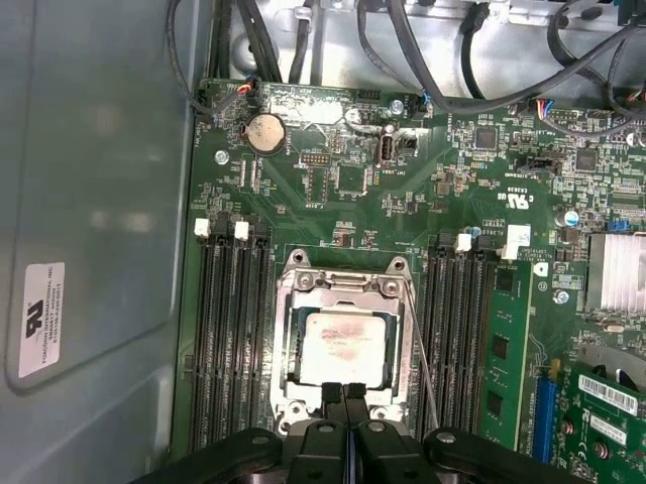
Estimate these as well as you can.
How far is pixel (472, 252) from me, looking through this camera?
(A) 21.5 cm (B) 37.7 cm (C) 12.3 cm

(A)

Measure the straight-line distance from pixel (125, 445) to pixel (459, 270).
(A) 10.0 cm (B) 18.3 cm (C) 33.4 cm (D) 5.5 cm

(B)

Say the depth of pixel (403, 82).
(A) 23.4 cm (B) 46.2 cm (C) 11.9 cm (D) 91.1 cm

(A)

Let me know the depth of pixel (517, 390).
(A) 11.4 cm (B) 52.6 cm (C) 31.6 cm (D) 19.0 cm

(D)

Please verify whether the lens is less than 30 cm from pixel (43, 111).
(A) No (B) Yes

(B)

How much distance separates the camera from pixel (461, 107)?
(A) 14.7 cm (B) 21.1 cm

(B)

